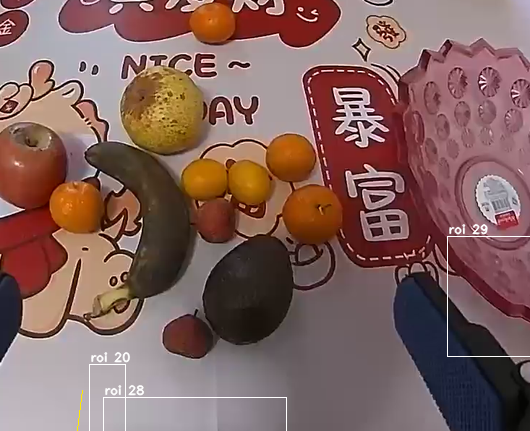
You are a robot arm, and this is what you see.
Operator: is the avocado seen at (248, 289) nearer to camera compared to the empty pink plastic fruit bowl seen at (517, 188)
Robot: Yes.
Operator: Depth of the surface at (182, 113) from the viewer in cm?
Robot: 32.9 centimetres.
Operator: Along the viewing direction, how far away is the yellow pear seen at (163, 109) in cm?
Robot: 32.2 centimetres.
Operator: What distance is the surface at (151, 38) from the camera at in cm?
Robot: 42.4 centimetres.
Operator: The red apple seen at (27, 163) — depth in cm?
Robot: 29.1 centimetres.
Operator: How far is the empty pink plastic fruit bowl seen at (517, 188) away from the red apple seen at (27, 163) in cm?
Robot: 43.9 centimetres.
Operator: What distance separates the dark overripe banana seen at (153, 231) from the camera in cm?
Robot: 30.9 centimetres.
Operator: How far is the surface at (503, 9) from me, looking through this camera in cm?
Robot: 53.7 centimetres.
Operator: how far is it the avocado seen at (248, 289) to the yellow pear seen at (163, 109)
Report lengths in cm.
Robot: 14.9 centimetres.
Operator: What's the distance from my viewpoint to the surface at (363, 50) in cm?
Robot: 45.3 centimetres.
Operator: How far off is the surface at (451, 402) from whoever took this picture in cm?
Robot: 8.7 centimetres.
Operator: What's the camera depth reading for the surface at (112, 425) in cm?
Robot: 27.1 centimetres.
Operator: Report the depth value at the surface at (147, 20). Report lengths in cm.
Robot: 43.6 centimetres.
